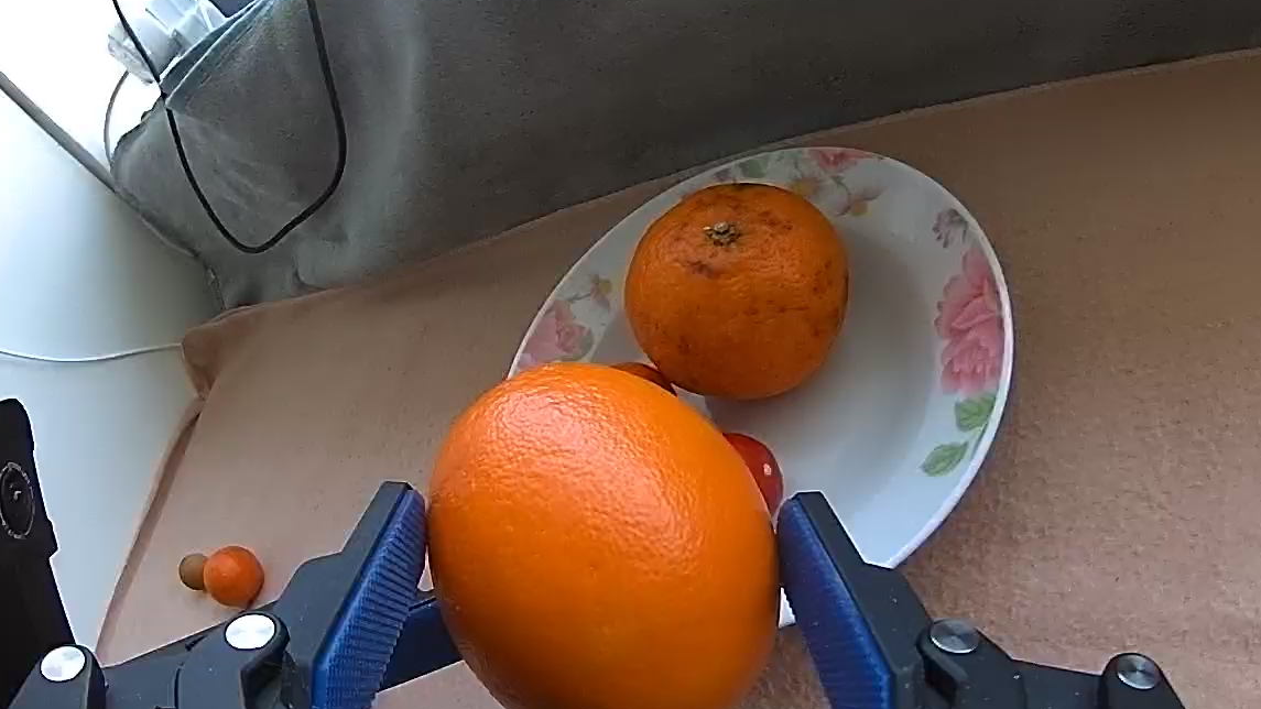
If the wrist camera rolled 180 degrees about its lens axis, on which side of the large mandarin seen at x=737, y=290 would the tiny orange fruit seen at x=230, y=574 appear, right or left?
right
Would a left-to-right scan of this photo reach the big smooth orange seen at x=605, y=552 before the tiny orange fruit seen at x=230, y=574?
no
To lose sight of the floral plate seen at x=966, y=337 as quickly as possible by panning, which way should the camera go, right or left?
left
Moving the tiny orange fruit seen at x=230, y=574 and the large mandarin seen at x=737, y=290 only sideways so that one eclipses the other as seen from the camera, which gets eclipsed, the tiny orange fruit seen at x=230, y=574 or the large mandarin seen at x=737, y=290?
the tiny orange fruit
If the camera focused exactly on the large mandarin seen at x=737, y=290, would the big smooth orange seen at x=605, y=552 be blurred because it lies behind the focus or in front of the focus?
in front of the focus
